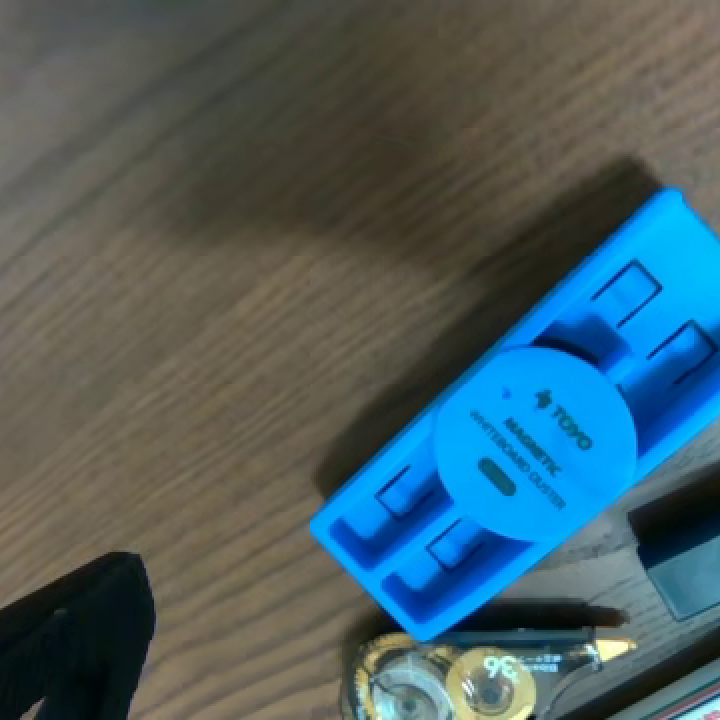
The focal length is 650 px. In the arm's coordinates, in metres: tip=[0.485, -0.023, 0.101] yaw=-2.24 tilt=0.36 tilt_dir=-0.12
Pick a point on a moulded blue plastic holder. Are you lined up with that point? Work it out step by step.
Moulded blue plastic holder: at (659, 333)
Going straight down, the gripper lands at: (499, 442)
Gap right in the image: about 0.041 m
Gap up in the image: about 0.031 m
Image right, in the arm's axes = (cos(yaw), sin(yaw)) = (cos(-2.24), sin(-2.24)) = (-0.620, -0.784)
Image up, in the arm's axes = (-sin(yaw), cos(yaw)) = (0.784, -0.620)
Move = gap right * image right + gap up * image up = 0.041 * (-0.620, -0.784) + 0.031 * (0.784, -0.620) = (-0.001, -0.051) m
Target = tip + move = (0.485, -0.023) + (-0.001, -0.051) = (0.484, -0.074) m
Distance to move = sqrt((-0.001)^2 + (-0.051)^2) = 0.051 m
Lined up (within 0.02 m)? 0.051 >= 0.02, so no
